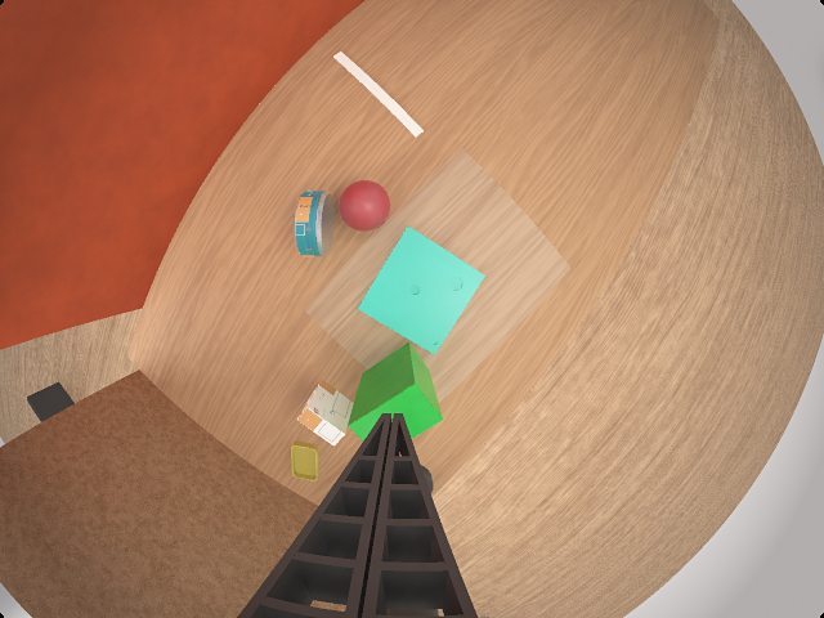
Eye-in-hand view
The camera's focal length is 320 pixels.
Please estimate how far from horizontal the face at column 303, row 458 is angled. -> 0°
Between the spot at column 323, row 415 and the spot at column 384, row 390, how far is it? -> 10.4 cm
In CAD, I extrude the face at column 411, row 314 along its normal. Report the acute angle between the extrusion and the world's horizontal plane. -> 90°
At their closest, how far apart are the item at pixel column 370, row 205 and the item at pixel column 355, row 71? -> 9.7 cm
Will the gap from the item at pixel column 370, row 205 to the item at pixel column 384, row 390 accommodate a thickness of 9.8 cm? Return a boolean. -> True
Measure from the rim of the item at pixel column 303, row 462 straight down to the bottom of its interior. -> 1.1 cm
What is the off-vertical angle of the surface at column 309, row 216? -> 85°
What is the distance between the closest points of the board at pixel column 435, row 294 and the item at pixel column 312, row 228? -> 7.2 cm
